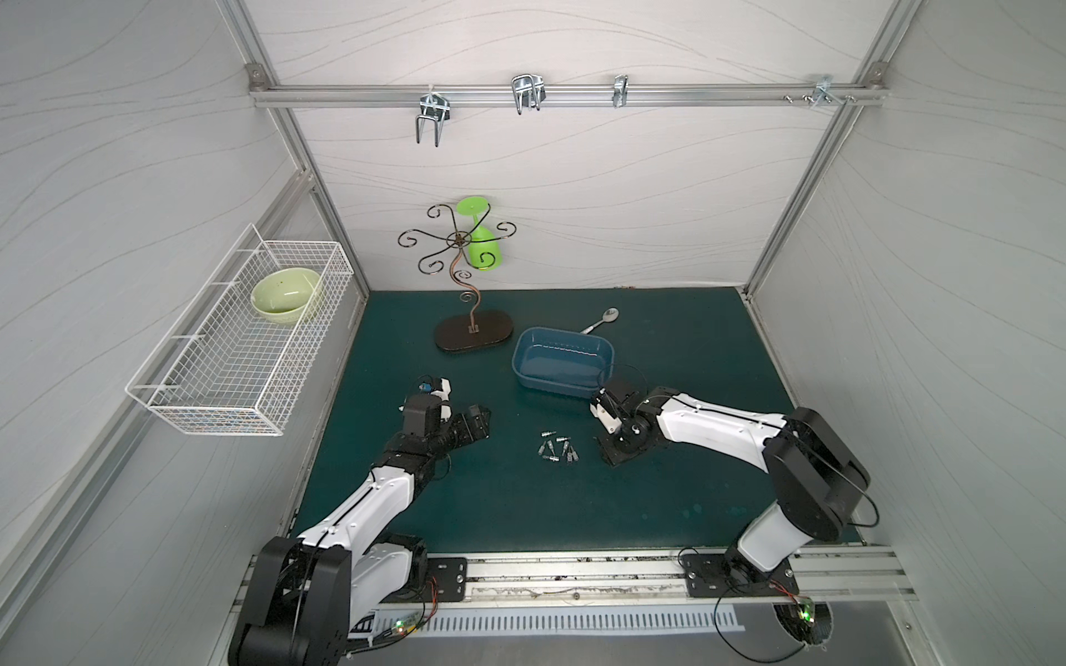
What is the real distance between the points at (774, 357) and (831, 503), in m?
0.764
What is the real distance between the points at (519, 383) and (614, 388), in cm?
34.5
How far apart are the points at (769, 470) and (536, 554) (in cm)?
49.6
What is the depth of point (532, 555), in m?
0.779
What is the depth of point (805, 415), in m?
0.499
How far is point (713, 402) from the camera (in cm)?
60.0
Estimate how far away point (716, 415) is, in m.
0.572
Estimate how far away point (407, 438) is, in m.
0.679
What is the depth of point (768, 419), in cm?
52.1
